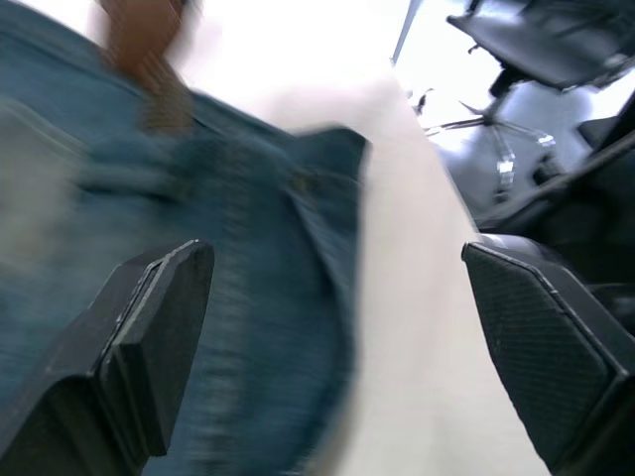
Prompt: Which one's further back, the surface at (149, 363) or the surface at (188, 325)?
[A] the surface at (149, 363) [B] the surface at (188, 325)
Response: B

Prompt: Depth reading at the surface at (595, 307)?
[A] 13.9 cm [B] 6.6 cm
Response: B

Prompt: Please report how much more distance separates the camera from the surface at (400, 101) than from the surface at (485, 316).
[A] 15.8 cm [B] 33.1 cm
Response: B

